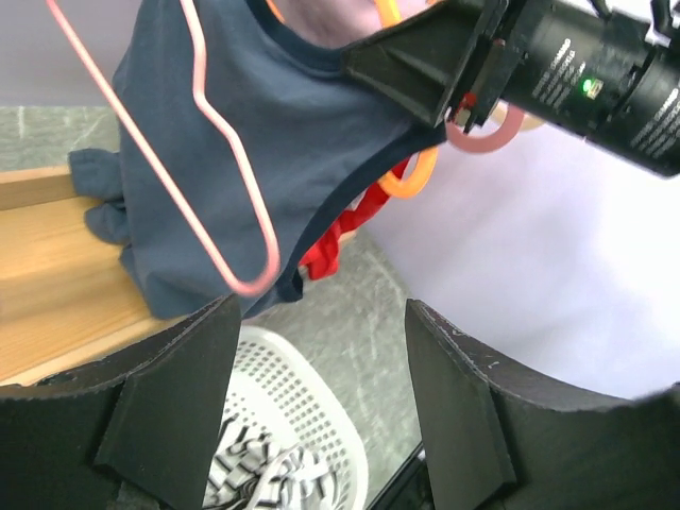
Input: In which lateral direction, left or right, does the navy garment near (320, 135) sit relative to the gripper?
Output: Left.
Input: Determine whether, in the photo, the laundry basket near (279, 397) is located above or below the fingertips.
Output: Below.
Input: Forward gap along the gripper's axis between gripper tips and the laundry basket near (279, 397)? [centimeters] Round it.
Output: Around 11 centimeters.
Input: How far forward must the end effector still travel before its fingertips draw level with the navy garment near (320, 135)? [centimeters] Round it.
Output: Around 19 centimeters.
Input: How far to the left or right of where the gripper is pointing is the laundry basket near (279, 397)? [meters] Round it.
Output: 0.07 meters to the left.
